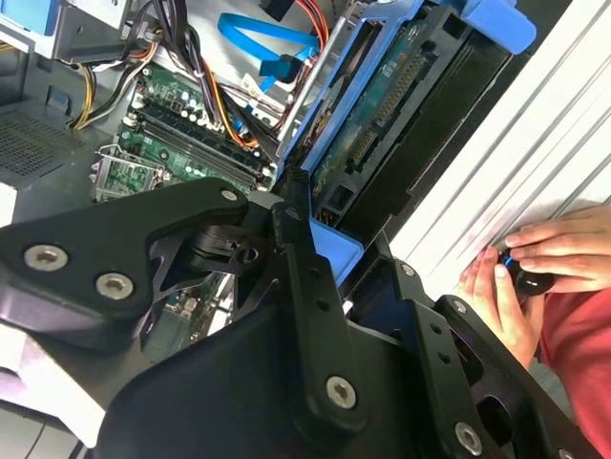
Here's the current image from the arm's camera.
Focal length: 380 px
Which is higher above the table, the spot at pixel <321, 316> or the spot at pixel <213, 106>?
The spot at pixel <321, 316> is higher.
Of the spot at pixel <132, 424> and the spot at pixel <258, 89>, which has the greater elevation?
The spot at pixel <132, 424> is higher.
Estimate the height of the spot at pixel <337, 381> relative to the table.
It's 36.2 cm up.
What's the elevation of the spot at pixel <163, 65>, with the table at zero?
It's 0.0 cm up.
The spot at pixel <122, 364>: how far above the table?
Its height is 36.0 cm.
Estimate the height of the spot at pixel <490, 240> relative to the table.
Its height is 0.0 cm.
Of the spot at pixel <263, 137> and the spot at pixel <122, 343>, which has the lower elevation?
The spot at pixel <263, 137> is lower.
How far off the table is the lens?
The camera is at 40.6 cm.
